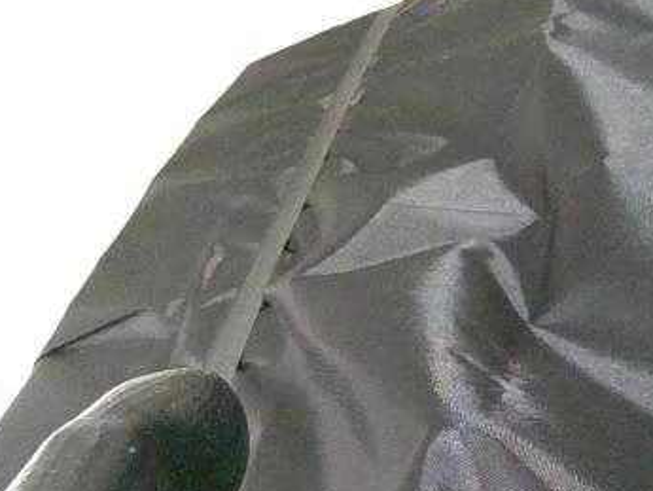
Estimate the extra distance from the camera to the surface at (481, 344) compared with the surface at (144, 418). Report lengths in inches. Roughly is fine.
roughly 5 inches

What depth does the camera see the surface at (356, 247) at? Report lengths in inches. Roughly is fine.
roughly 11 inches

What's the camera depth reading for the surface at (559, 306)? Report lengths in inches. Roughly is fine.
roughly 8 inches

